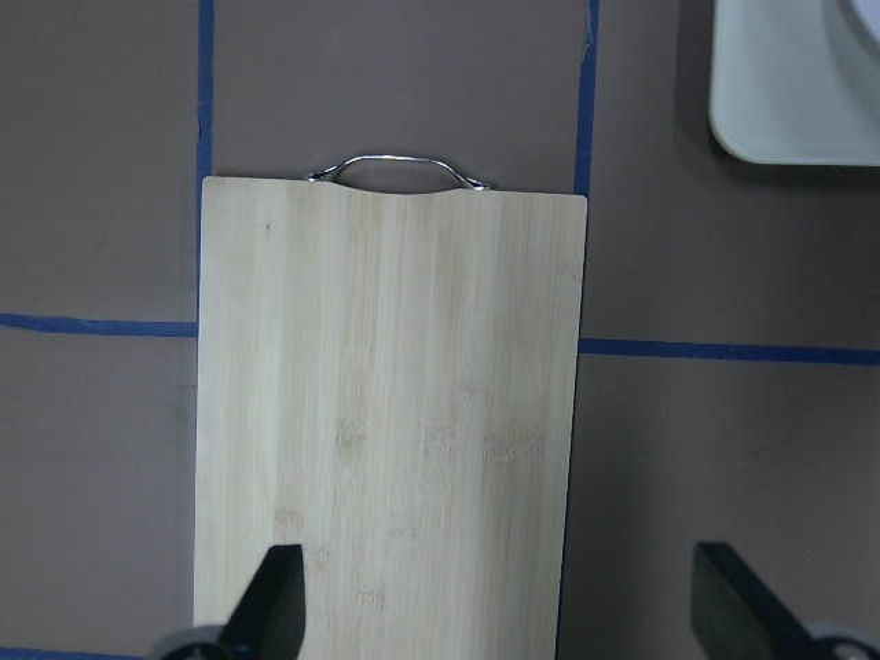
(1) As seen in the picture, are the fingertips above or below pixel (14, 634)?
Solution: The fingertips appear above pixel (14, 634) in the picture.
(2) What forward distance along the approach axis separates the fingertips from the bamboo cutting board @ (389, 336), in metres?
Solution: About 0.251 m along the axis.
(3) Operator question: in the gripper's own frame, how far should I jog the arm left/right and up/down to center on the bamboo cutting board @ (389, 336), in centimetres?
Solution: You'd move 4.9 cm to the left and 2.7 cm up.
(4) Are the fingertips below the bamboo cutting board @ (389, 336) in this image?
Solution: Yes.
